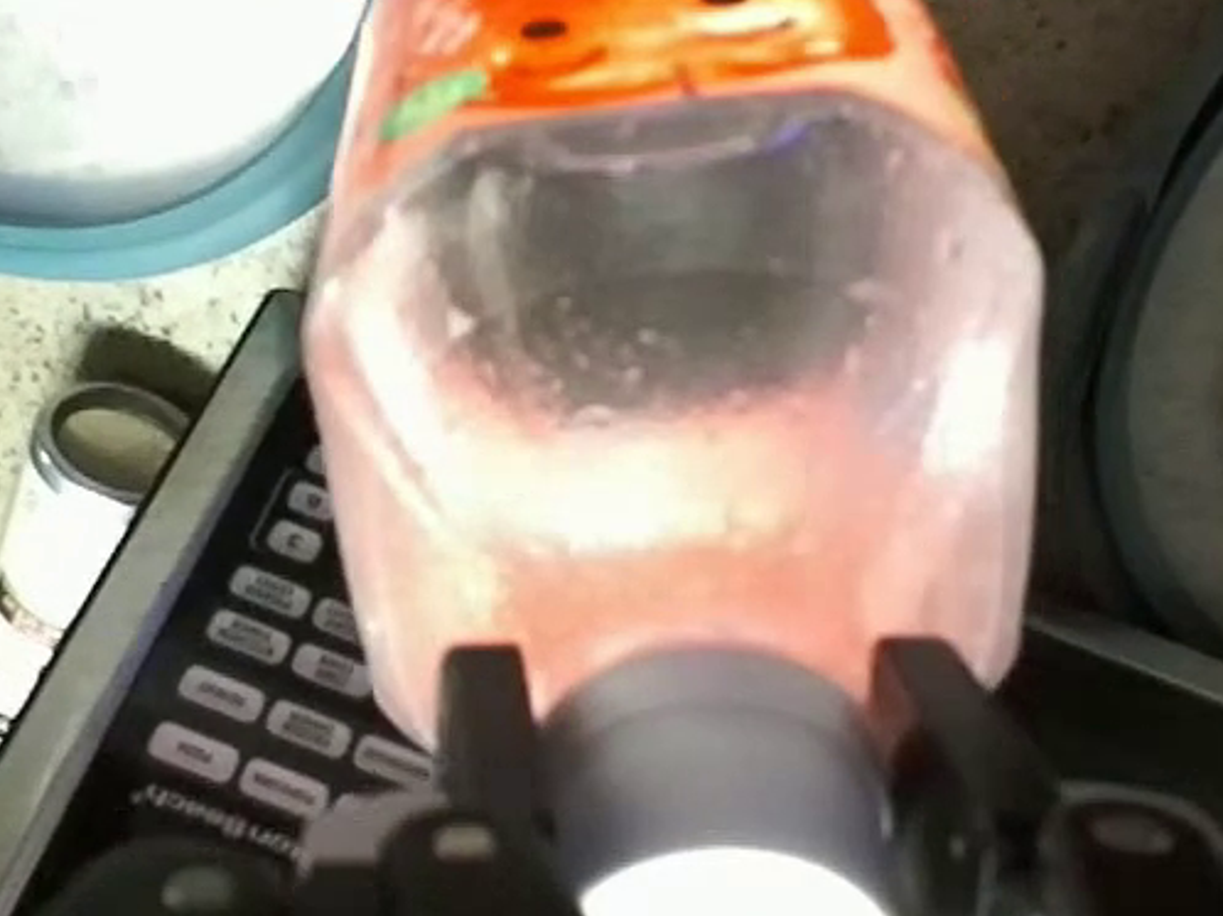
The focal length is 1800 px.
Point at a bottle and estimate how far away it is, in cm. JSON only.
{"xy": [674, 318], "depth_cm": 17.4}
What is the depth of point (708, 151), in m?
0.178
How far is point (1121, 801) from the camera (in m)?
0.134
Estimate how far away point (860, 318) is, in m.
0.173
